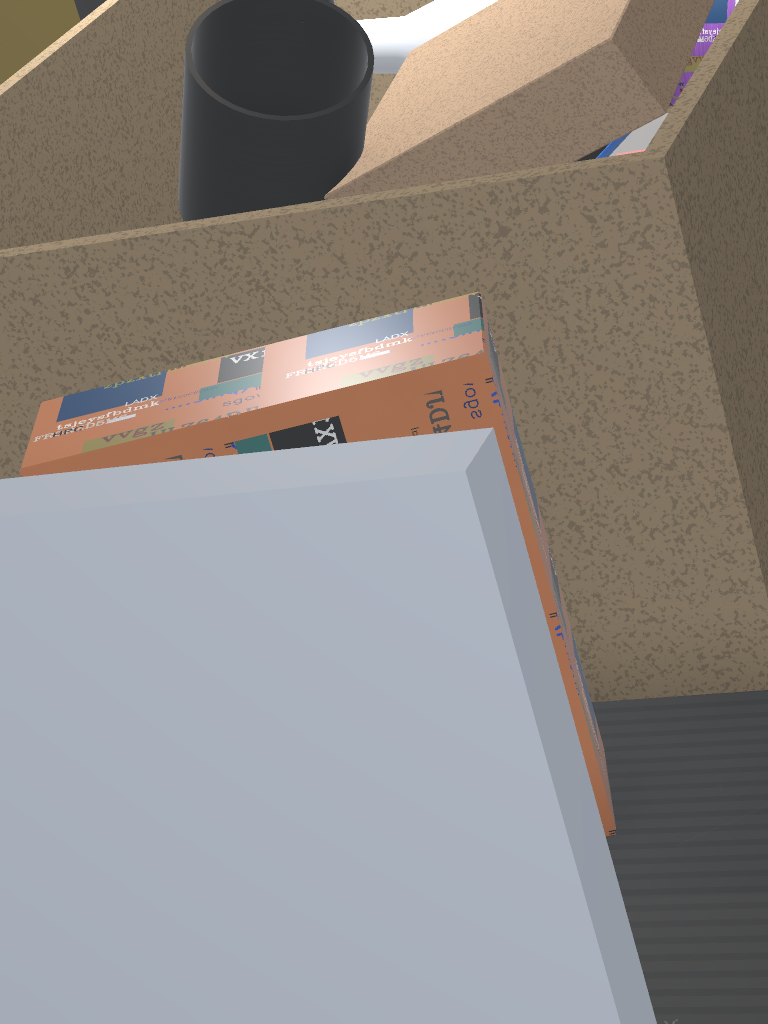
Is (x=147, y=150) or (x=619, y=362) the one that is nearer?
(x=619, y=362)

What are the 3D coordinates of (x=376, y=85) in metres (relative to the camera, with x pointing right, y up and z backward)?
(-0.005, 0.258, -1.619)

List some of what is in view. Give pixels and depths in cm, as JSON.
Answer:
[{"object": "box", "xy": [525, 89], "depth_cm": 123.4}]

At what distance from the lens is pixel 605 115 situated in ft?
4.034

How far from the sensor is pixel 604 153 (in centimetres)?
148.4

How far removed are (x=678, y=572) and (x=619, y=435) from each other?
0.061m

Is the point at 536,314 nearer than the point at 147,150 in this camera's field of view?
Yes

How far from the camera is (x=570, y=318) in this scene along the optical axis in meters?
0.985

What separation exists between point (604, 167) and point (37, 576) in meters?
0.410

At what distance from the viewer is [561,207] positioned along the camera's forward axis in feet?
3.167

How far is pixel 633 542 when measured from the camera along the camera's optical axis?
102.3cm

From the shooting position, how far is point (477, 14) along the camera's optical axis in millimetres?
1382

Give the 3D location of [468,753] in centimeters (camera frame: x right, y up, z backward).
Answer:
(1.8, -5.3, -58.4)

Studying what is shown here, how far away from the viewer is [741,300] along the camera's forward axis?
1.022 m

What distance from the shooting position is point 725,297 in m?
1.001

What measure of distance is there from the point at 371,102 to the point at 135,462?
75.7 cm

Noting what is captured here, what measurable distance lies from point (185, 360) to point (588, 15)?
0.320m
